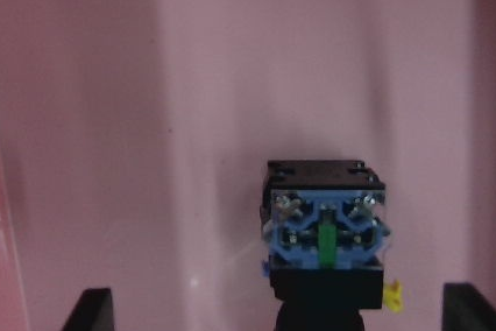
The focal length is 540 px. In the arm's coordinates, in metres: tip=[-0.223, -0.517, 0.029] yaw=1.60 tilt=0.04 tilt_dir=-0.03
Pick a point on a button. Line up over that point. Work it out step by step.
Button: at (324, 241)
Where the gripper would land: (274, 298)
Error right in the picture ≈ 0.015 m
Error up in the picture ≈ 0.019 m
Picture right, in the arm's axes = (cos(yaw), sin(yaw)) = (cos(1.60), sin(1.60)) = (-0.029, 1.000)
Picture up, in the arm's axes = (-sin(yaw), cos(yaw)) = (-1.000, -0.029)
Move = error right * picture right + error up * picture up = 0.015 * (-0.029, 1.000) + 0.019 * (-1.000, -0.029) = (-0.019, 0.014) m
Goal = tip + move = (-0.223, -0.517) + (-0.019, 0.014) = (-0.242, -0.503) m
Length of the move = sqrt((-0.019)^2 + 0.014^2) = 0.024 m
Lined up before the move (within 0.02 m)? 0.024 >= 0.02, so no
